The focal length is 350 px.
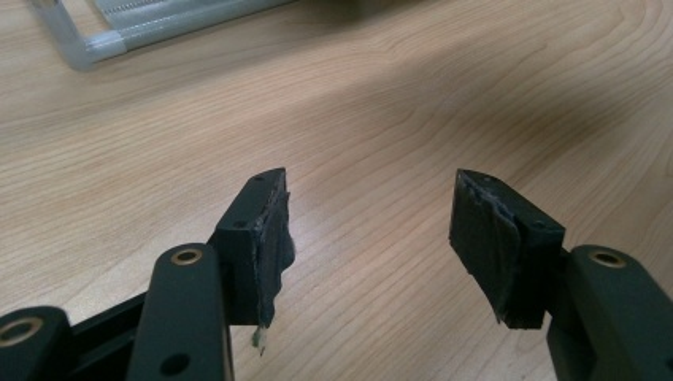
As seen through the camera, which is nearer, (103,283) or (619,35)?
(103,283)

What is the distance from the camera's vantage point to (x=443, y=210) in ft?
0.601

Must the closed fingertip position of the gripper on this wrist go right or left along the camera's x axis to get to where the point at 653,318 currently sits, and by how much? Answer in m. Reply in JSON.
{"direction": "right", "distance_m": 0.038}

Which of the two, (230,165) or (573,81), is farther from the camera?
(573,81)

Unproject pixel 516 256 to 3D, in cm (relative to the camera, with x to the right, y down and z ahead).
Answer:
(3.7, 1.4, 7.1)

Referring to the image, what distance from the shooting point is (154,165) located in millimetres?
159

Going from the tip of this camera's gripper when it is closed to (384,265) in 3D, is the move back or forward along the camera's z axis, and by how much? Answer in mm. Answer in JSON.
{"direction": "forward", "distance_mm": 50}

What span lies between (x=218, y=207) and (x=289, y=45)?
0.116m

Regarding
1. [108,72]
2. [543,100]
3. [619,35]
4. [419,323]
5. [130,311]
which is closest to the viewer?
[130,311]

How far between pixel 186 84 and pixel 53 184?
0.077 metres

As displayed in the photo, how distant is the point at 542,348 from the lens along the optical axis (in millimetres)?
160

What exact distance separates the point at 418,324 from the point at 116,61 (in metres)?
0.201

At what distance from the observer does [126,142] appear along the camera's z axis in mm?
161

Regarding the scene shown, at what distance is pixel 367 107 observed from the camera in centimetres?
20.5

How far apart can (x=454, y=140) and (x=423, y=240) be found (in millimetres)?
71

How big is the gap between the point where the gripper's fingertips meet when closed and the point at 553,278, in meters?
0.056

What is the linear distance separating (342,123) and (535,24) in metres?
0.216

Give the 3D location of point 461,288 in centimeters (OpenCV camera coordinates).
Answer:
(6.0, 4.7, 16.5)

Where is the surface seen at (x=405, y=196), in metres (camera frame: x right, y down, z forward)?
(0.036, 0.003, 0.182)

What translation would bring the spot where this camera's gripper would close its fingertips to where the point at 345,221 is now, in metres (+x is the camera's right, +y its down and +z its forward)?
(-0.006, 0.013, 0.056)

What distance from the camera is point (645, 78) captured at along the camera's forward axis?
28.8 cm

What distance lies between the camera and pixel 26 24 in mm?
177

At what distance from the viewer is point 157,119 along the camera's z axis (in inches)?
6.69

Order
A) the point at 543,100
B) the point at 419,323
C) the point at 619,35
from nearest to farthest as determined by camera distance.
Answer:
1. the point at 419,323
2. the point at 543,100
3. the point at 619,35

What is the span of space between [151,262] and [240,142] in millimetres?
70

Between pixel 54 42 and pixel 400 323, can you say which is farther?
pixel 54 42

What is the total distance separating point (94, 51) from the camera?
6.73 inches
